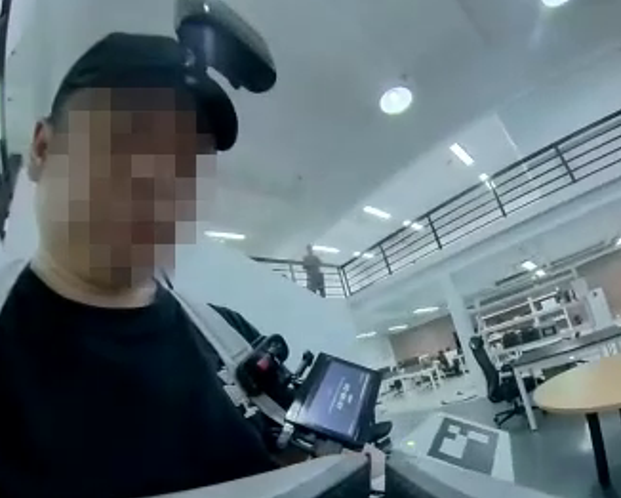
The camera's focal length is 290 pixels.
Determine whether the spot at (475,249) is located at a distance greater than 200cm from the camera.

yes

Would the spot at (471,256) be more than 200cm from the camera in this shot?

yes

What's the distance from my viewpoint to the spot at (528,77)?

368cm

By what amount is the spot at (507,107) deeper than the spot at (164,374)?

397cm

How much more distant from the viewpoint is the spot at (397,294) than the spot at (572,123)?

218cm

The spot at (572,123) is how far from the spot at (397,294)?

434cm

